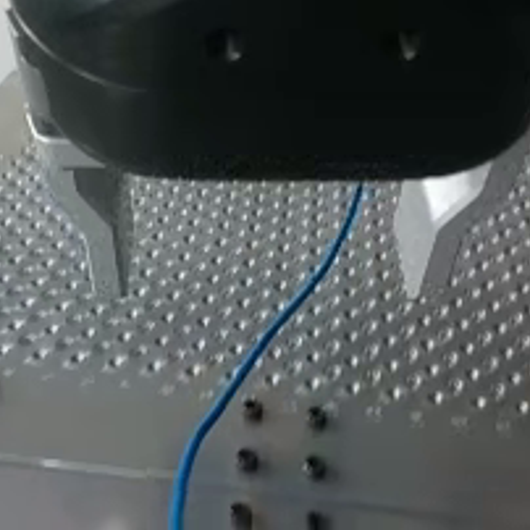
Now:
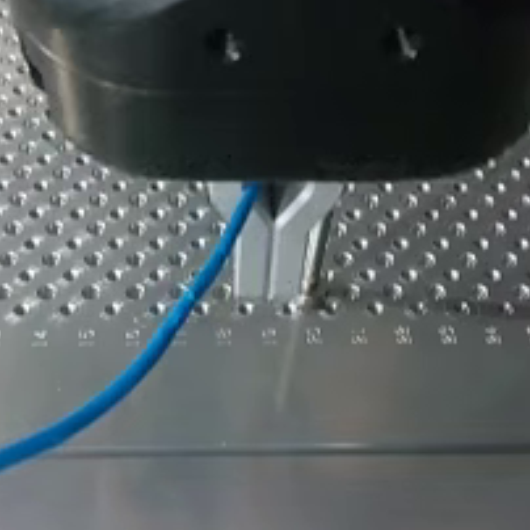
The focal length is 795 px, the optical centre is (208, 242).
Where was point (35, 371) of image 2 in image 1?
[418, 447]
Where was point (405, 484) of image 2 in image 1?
out of view
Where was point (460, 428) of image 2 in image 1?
out of view
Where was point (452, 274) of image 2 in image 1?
out of view
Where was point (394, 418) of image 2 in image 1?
out of view
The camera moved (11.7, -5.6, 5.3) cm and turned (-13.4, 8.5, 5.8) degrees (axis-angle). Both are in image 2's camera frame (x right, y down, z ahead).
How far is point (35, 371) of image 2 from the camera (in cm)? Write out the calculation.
Same point in image 1: (418, 447)
Lens distortion: small
Without the rotation = (418, 447) rotated by (13.4, -8.5, -5.8) degrees = (301, 239)
Shift in x = 301 - 35 = 266 px
Pixels from centre = 301 - 208 = 93 px
Depth = (focal length · move right - pixels from centre · move ahead) / shift = (795 · 11.7 - 93 · 5.3) / 266 = (9301.5 - 492.9) / 266 = 8808.6 / 266 = 33.1 cm
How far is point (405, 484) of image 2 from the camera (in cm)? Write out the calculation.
Same point in image 1: out of view, so can't triangulate
Estimated depth ≈ 30.6 cm
